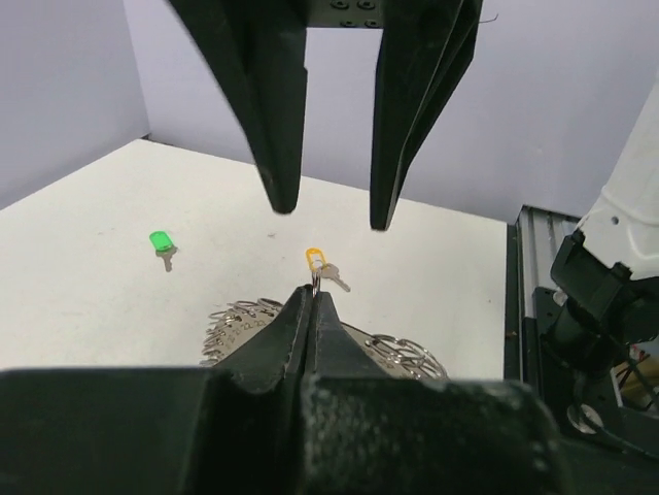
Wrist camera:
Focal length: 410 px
viewer distance to the point at (619, 357): 15.3 inches
camera depth of the point at (482, 18): 21.1 inches
camera proximity the point at (540, 336) vs the point at (564, 403): the point at (564, 403)
front-most of the point at (28, 361), the point at (501, 272): the point at (28, 361)
the point at (630, 358) camera distance: 15.1 inches
distance the point at (619, 357) to the point at (564, 403): 2.9 inches
Distance (the point at (630, 358), the point at (540, 336)): 3.2 inches
straight-line distance the point at (501, 272) to the point at (482, 18): 13.4 inches
